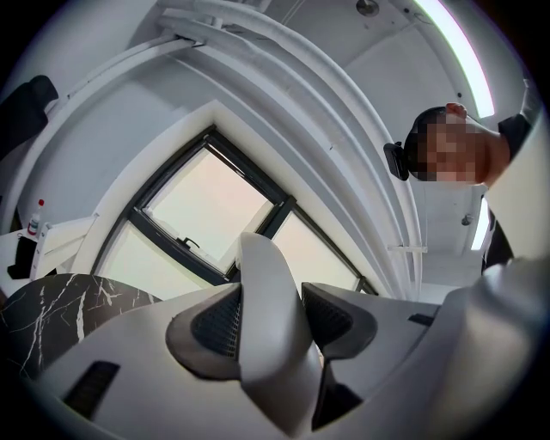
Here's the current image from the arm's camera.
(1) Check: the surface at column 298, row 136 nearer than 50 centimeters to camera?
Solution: No
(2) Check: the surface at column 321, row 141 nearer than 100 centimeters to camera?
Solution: Yes
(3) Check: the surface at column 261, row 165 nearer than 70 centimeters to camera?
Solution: No
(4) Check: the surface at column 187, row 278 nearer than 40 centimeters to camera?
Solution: No
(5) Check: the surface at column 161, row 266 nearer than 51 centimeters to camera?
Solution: No
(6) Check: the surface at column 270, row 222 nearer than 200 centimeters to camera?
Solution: Yes
